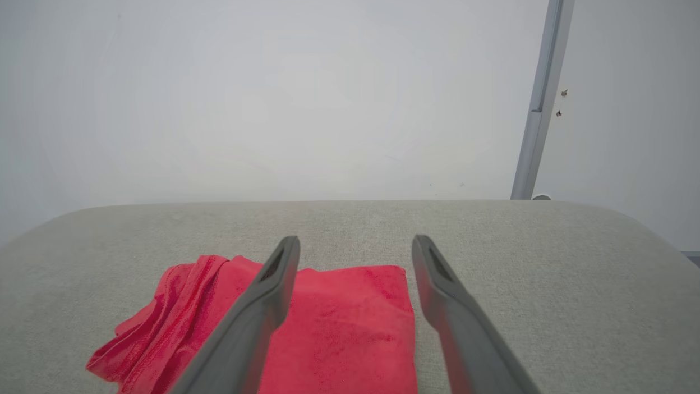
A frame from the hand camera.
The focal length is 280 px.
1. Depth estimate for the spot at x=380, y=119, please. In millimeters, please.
549 mm
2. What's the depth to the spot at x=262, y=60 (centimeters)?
52.0 cm
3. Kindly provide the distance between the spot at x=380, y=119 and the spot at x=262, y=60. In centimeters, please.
25.4 cm
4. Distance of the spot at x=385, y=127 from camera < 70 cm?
yep
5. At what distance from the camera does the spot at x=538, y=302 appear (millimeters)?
234 mm
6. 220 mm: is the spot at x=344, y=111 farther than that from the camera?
yep
